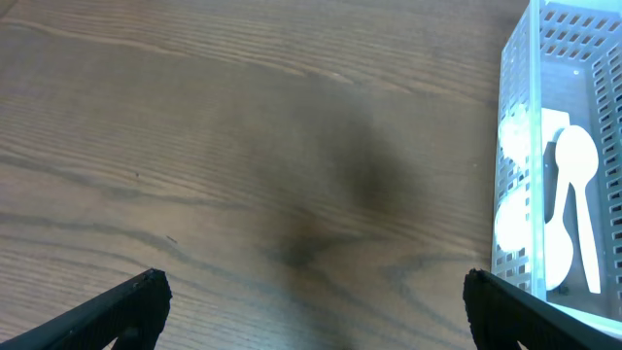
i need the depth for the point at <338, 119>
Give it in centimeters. 36.4 cm.
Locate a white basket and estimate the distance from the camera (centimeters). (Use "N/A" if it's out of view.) <514, 146>, 28.8 cm
